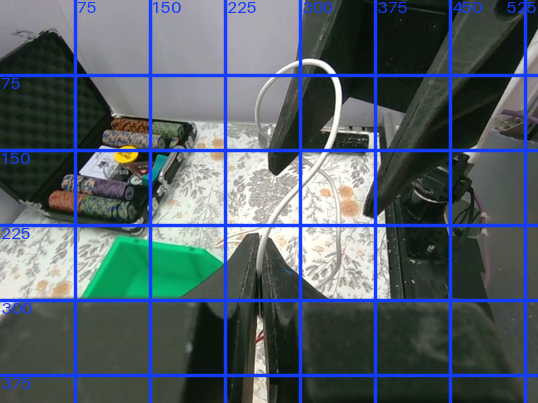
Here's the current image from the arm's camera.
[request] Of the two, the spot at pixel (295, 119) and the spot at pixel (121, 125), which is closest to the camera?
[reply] In this photo, of the spot at pixel (295, 119) and the spot at pixel (121, 125), the one closer to the camera is the spot at pixel (295, 119).
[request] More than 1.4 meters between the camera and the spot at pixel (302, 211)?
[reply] No
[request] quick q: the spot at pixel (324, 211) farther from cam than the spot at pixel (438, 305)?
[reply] Yes
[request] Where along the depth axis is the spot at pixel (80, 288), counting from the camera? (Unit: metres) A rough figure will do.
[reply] The scene depth at the spot at pixel (80, 288) is 0.53 meters.
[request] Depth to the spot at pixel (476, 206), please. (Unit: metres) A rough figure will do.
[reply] The z-distance from the camera to the spot at pixel (476, 206) is 0.59 meters.
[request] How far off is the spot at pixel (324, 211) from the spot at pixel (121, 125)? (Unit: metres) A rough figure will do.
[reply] The Euclidean distance from the spot at pixel (121, 125) to the spot at pixel (324, 211) measures 0.50 meters.
